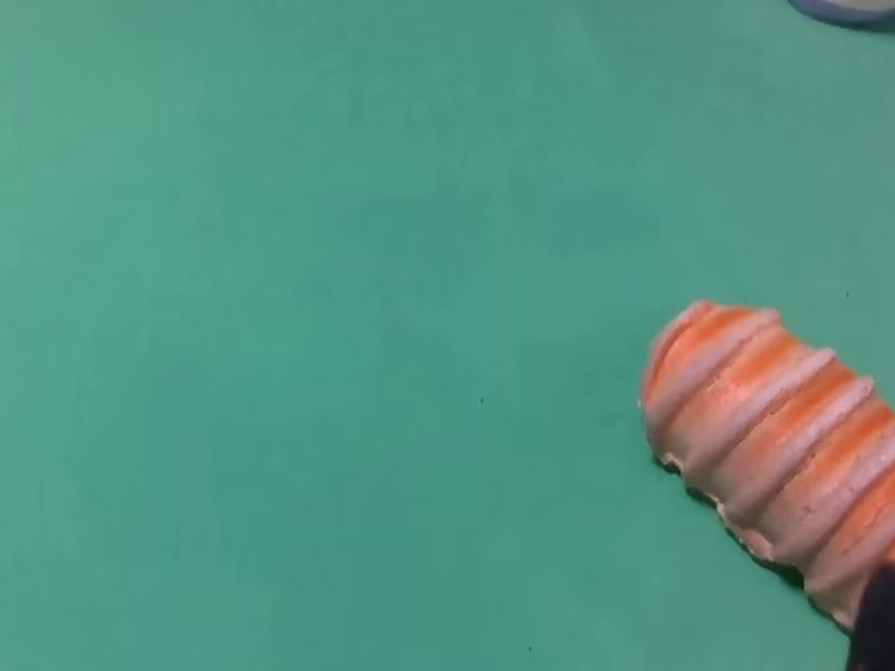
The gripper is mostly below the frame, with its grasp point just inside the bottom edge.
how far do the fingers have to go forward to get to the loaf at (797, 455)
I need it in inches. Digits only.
8.5
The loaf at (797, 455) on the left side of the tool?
No
